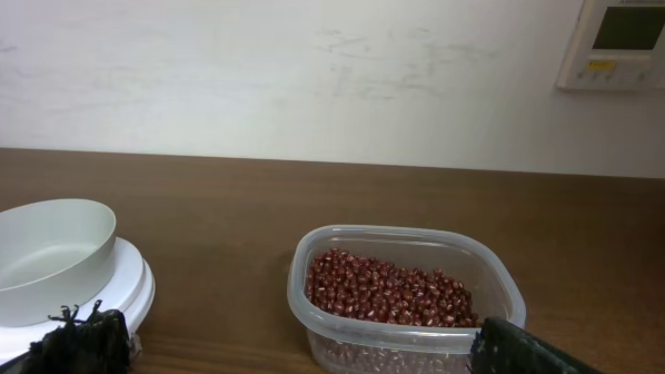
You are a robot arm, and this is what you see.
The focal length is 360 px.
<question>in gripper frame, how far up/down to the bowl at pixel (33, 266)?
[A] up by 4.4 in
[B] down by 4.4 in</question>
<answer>[B] down by 4.4 in</answer>
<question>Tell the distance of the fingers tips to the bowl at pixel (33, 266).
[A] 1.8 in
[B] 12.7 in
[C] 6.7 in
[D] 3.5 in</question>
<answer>[B] 12.7 in</answer>
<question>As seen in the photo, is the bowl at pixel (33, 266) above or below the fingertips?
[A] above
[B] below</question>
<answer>[A] above</answer>
